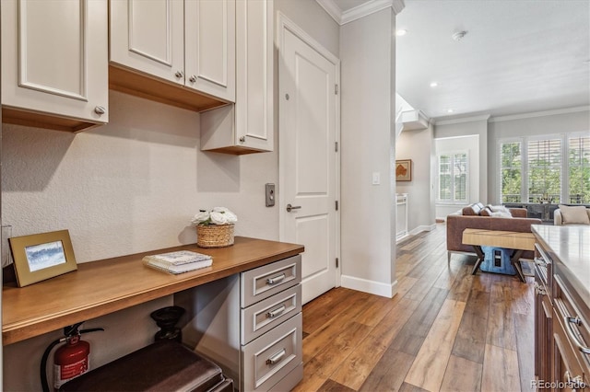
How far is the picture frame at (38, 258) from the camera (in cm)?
100.9
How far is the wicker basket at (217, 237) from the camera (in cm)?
153.9
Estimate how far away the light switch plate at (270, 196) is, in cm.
221.5
